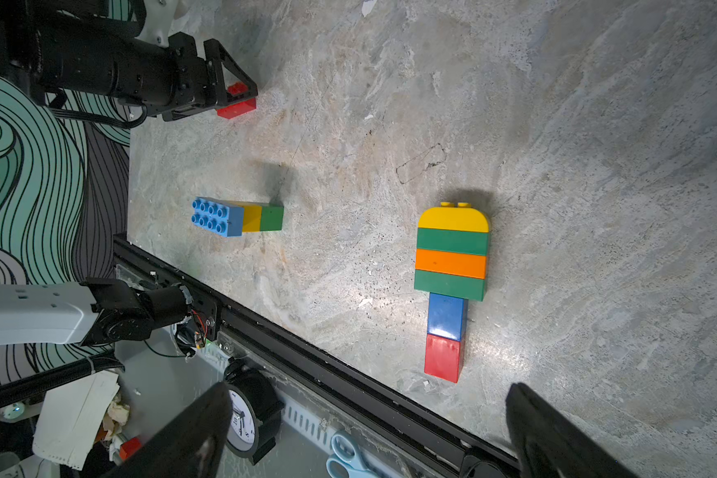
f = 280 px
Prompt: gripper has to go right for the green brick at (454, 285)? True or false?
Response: true

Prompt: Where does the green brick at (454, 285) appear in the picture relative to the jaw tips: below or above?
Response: The green brick at (454, 285) appears above the jaw tips in the picture.

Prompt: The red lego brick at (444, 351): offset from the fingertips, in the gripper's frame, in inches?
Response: You'd move 2.9 inches to the right, 4.6 inches down and 5.2 inches forward.

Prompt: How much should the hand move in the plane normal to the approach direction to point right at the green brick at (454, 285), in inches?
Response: The sideways and vertical offset from the gripper's axis to the green brick at (454, 285) is 3.2 inches to the right and 2.3 inches down.

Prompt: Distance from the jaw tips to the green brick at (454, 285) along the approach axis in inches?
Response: Roughly 5.9 inches ahead of the tips.

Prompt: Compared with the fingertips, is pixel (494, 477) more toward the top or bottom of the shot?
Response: Pixel (494, 477) is closer to the bottom edge than the fingertips.

